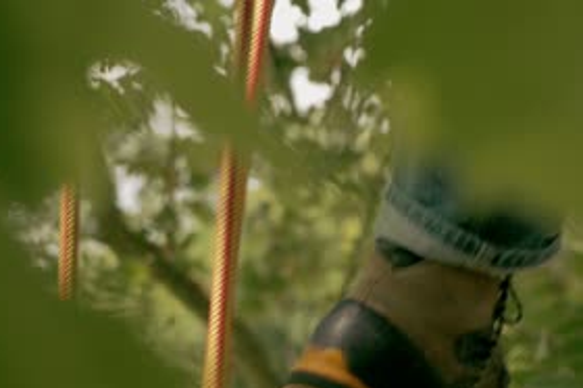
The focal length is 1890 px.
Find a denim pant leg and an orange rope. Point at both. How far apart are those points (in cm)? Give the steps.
Denim pant leg: pixel (459, 226), depth ≈ 177.0 cm
Orange rope: pixel (67, 243), depth ≈ 140.5 cm
Offset in the image plane ≈ 36.1 cm
Depth offset = 177.0 − 140.5 = 36.5 cm
Total distance = √(offset in the image plane² + depth offset²) = √(36.1² + 36.5²) = 51.3 cm
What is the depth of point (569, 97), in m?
0.968
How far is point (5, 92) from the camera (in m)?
0.963
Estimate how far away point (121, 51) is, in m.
0.973
